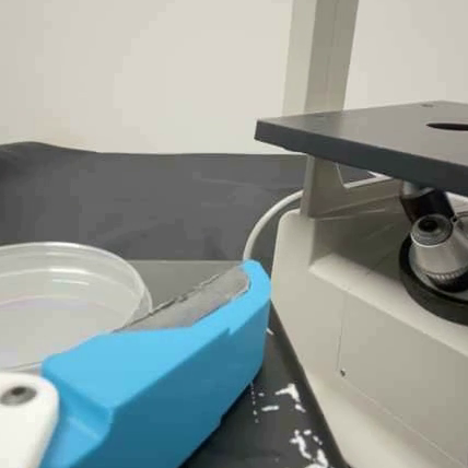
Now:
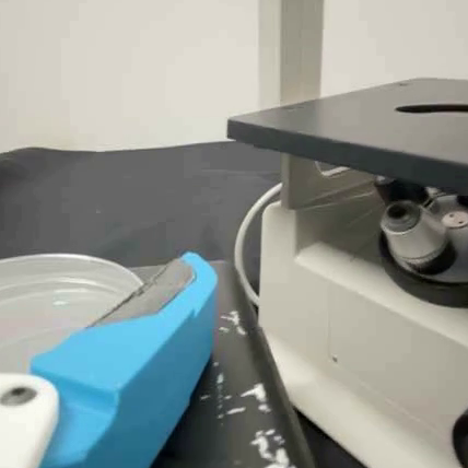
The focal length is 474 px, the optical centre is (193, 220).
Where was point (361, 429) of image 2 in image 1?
[365, 446]
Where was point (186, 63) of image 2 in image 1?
[196, 72]
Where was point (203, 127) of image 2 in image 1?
[208, 137]
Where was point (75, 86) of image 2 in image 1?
[84, 85]
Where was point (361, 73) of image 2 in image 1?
[368, 98]
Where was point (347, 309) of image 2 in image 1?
[361, 323]
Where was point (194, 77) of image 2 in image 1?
[203, 86]
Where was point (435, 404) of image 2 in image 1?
[448, 424]
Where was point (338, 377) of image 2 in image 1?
[344, 392]
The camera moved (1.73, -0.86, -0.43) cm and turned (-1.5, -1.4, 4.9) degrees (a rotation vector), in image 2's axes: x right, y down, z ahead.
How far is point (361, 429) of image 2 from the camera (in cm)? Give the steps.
Match in image 1: (365, 446)
Lens distortion: small
Without the rotation = (365, 446) rotated by (1.5, 1.4, -4.9) degrees = (394, 417)
Shift in x = 394 − 361 = 33 px
Pixels from centre = 394 − 193 = 201 px
Depth = (focal length × move right − pixels from centre × move ahead) ÷ shift = (474 × 1.73 − 201 × (-0.43)) ÷ 33 = (820.02 − (-86.43)) ÷ 33 = 906.45 ÷ 33 = 27.5 cm
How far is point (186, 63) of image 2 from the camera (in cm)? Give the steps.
Match in image 1: (196, 72)
Lens distortion: small
Without the rotation = (196, 72) rotated by (1.5, 1.4, -4.9) degrees = (194, 58)
Shift in x = 194 − 186 = 8 px, too small to triangulate
Estimated depth ≈ 93.4 cm
